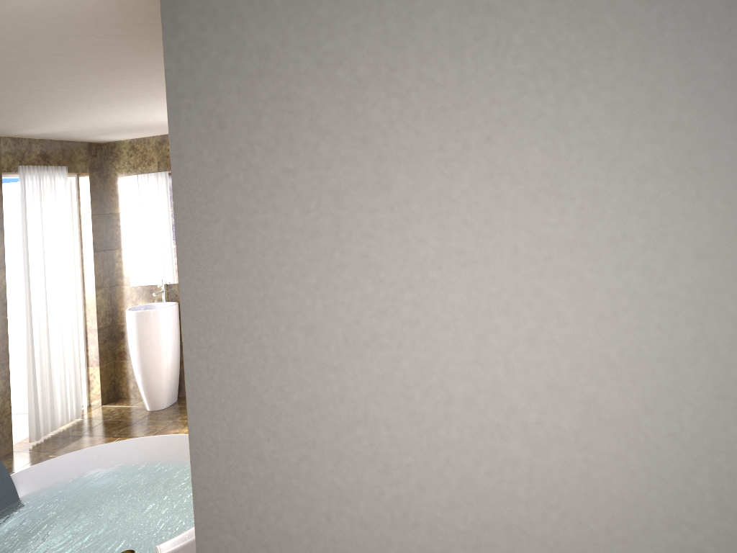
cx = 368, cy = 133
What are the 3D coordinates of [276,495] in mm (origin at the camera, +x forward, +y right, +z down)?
(1497, -221, 870)

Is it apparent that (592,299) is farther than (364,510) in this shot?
No

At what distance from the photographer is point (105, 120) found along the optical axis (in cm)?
482

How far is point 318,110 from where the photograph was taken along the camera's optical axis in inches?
60.1

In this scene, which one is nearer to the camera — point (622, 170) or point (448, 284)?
point (622, 170)

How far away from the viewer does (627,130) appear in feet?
4.35

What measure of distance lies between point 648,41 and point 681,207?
0.35 metres

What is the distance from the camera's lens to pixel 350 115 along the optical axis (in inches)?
59.2

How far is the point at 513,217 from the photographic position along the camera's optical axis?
1.38 m

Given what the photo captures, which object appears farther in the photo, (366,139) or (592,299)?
(366,139)

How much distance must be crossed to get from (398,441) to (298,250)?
0.49 m

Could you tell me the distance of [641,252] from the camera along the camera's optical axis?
51.3 inches

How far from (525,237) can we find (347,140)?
1.54 ft

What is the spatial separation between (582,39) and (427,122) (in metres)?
0.39

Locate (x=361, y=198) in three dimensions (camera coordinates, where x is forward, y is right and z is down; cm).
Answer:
(148, -2, 15)

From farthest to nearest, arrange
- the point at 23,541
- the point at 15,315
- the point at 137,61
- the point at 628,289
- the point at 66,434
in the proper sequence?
the point at 15,315
the point at 66,434
the point at 23,541
the point at 137,61
the point at 628,289

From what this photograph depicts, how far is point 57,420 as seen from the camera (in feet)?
17.3

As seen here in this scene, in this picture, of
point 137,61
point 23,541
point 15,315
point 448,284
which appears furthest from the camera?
point 15,315

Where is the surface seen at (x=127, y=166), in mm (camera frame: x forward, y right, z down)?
(6160, -2384, 330)

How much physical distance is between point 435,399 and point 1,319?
474 centimetres

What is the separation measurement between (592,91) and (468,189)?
345 mm

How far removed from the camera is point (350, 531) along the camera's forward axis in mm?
1441

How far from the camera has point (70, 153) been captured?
5847 mm
